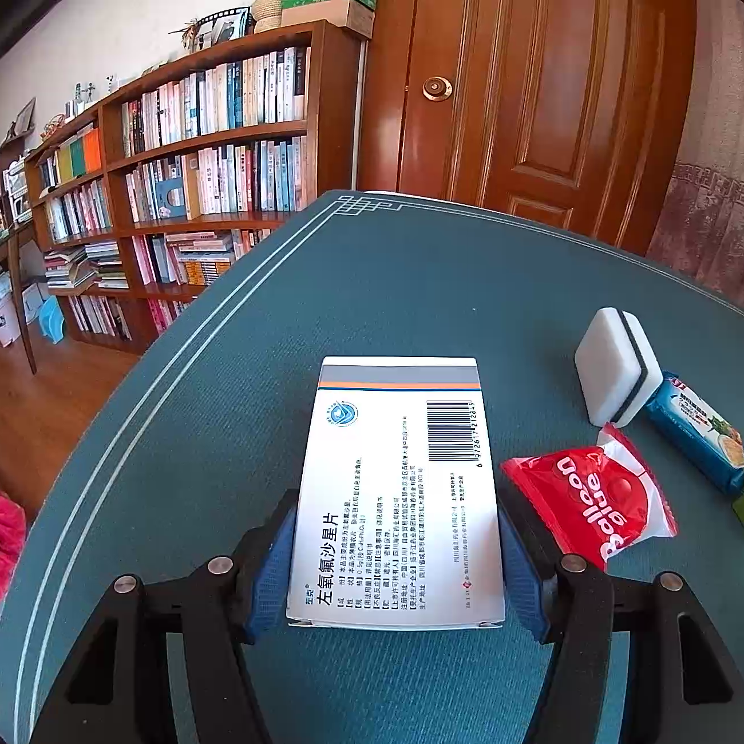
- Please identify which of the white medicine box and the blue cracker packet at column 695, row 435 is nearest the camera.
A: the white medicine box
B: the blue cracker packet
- A
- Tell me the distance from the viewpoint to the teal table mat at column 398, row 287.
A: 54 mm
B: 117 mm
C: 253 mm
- C
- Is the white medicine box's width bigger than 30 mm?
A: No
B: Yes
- B
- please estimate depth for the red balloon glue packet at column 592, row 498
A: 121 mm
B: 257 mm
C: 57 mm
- A
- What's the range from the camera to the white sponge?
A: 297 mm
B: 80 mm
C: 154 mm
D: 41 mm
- C
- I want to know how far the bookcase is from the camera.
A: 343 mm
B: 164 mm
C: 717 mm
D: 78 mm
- C
